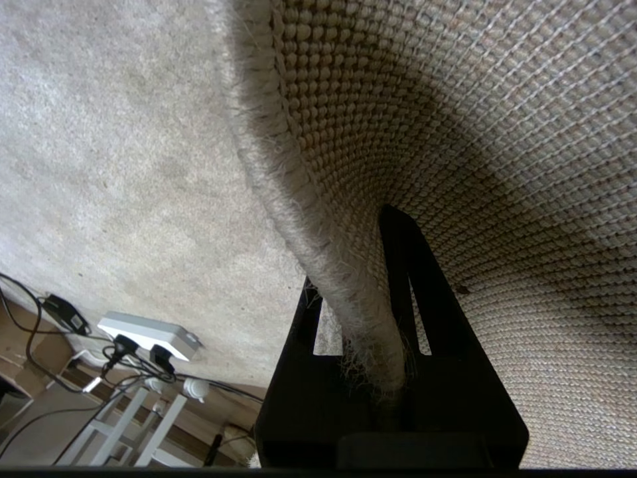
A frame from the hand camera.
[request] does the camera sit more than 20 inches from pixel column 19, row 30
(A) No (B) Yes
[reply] A
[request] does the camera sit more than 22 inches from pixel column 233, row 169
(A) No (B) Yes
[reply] A
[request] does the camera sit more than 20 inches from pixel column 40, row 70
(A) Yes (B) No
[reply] B
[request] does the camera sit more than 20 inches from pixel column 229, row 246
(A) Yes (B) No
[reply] B
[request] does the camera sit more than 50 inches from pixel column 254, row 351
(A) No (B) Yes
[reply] A
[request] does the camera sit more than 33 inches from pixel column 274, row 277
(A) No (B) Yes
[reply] A
